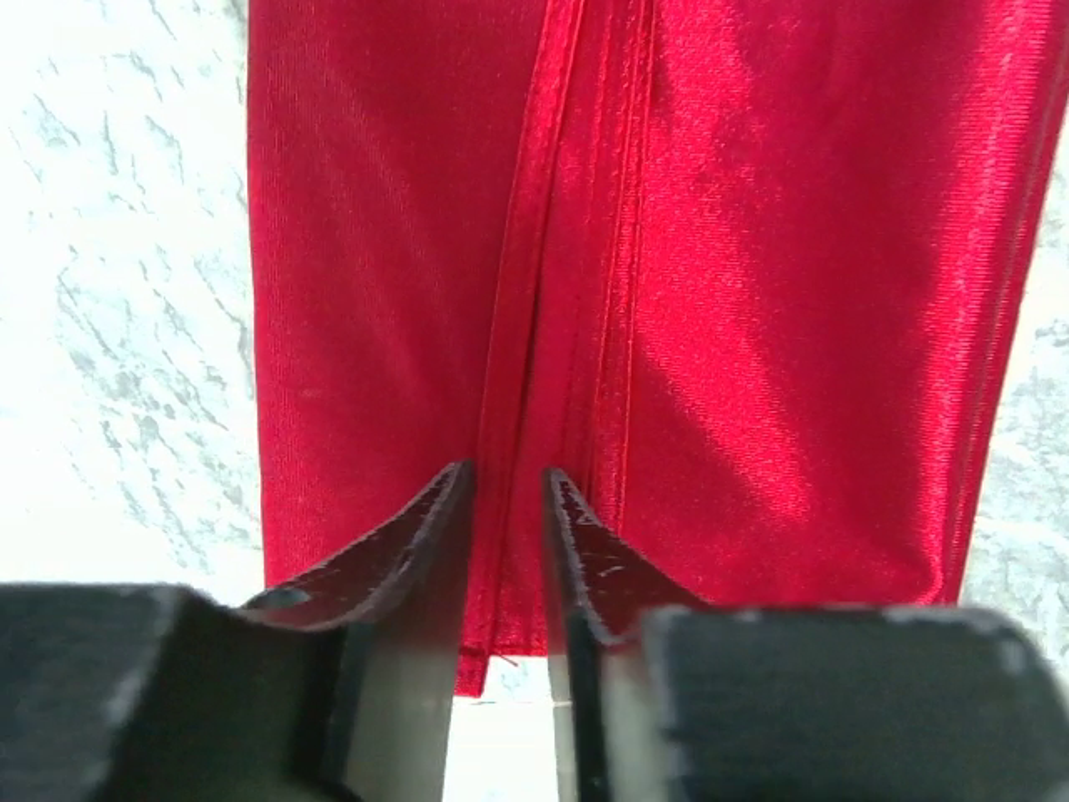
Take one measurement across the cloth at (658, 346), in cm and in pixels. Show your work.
Physical span ≈ 15.9 cm
Opposite edges: (256, 346), (1008, 346)
Span in the image = 1008 - 256 = 752 px
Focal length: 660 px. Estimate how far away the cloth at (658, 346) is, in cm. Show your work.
Distance = focal length × physical span / span in the image = 660 × 15.9 / 752 = 14.0 cm
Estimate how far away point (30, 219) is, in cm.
16.4
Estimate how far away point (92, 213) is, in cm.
16.0
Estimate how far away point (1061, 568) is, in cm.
14.0
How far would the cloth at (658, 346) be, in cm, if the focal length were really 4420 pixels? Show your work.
Distance = focal length × physical span / span in the image = 4420 × 15.9 / 752 = 93.5 cm
